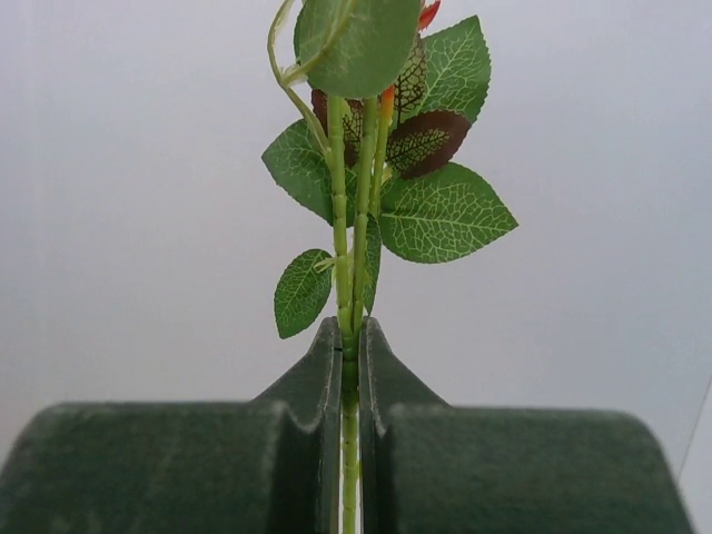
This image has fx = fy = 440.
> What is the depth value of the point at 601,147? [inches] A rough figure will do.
Roughly 17 inches.
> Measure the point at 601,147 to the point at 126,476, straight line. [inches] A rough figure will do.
Roughly 20 inches.
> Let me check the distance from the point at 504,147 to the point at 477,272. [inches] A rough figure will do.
Roughly 5 inches.
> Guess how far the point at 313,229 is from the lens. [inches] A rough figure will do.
Roughly 20 inches.
